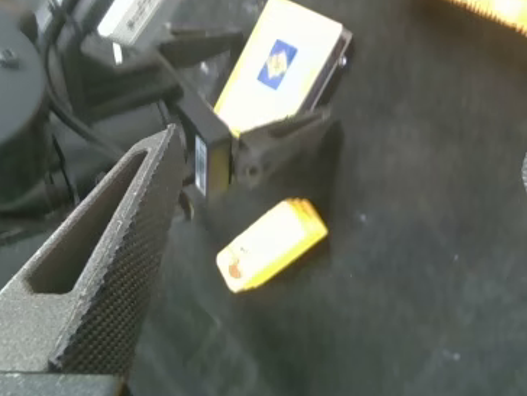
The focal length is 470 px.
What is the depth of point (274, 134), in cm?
27.5
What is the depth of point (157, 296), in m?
0.365
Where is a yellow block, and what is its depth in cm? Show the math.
Position in the image: (290, 229)
Opposite edges: (225, 279), (314, 210)
Span in the image = √((314 − 225)² + (279 − 210)²) = 113 px
Physical span ≈ 7.2 cm
Distance = focal length × physical span ÷ span in the image = 470 × 7.2 ÷ 113 = 29.9 cm
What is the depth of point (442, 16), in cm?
29.1
